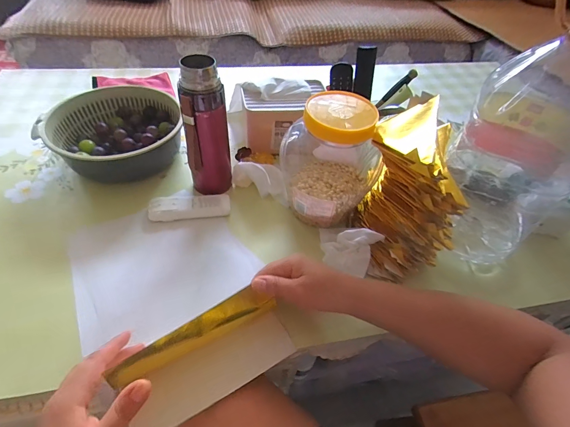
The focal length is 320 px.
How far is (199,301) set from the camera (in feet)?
1.384

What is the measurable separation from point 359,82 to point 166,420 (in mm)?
610

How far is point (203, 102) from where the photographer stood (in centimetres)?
44.5

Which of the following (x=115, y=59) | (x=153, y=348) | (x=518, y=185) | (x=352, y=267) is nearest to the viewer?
(x=153, y=348)

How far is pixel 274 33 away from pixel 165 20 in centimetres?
40.8

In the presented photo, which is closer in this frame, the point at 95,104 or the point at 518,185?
the point at 518,185

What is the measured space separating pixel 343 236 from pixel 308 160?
15.4 centimetres

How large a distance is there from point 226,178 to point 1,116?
0.500 meters

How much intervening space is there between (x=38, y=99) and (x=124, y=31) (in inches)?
23.41

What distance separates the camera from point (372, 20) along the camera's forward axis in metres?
1.374

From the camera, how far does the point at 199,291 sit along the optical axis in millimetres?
433

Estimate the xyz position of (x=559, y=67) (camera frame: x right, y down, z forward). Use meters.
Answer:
(0.399, -0.213, 0.465)

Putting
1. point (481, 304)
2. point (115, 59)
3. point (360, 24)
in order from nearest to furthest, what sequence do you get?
1. point (481, 304)
2. point (115, 59)
3. point (360, 24)

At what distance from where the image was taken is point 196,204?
1.709 ft

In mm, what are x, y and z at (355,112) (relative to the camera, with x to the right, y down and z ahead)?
(92, -132, 417)

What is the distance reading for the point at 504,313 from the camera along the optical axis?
0.348 metres

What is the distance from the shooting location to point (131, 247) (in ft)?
1.547

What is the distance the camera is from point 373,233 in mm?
478

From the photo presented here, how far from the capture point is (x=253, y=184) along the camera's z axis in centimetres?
57.6

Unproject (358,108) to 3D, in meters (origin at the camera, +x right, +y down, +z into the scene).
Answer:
(0.098, -0.140, 0.423)

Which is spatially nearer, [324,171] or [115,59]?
[324,171]

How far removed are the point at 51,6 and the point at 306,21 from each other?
0.991m
